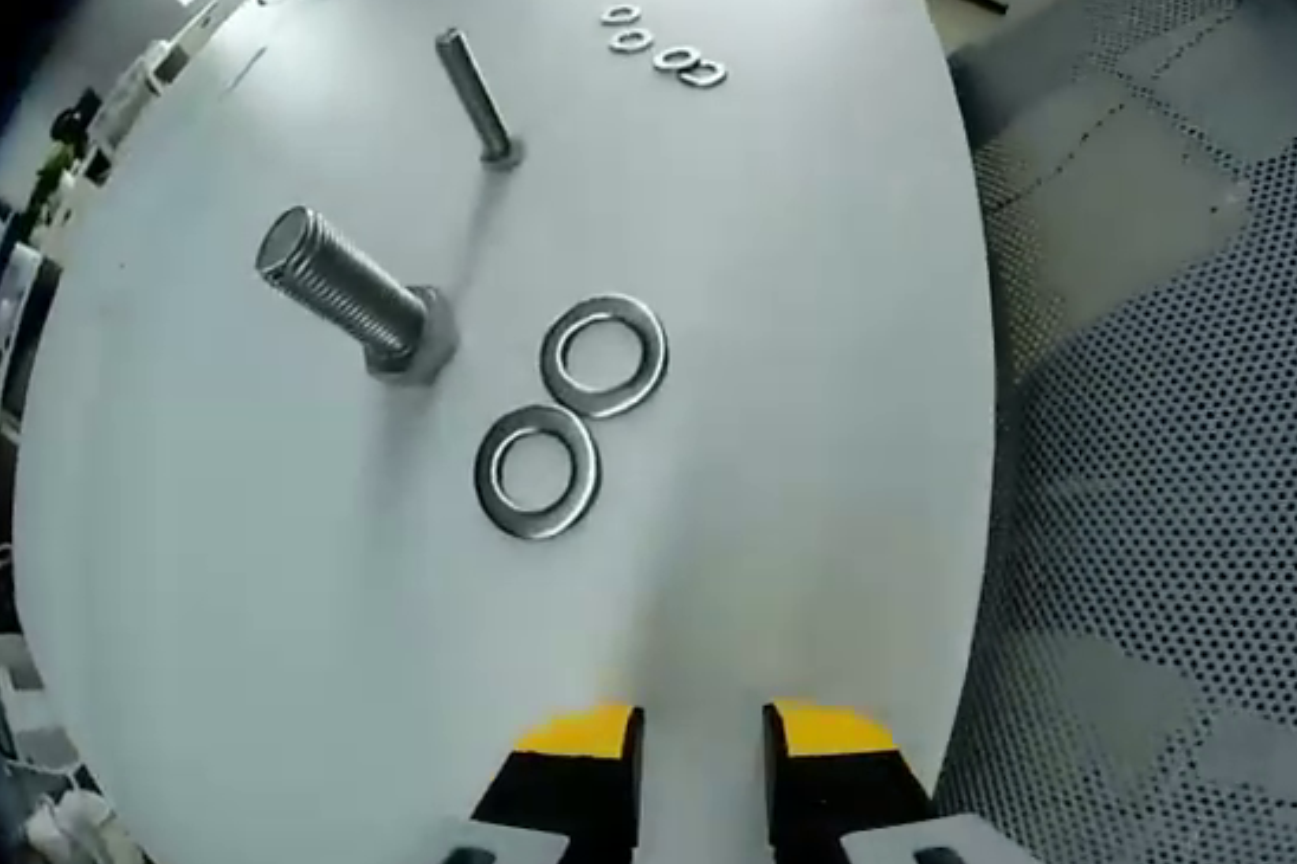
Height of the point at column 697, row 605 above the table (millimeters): 0
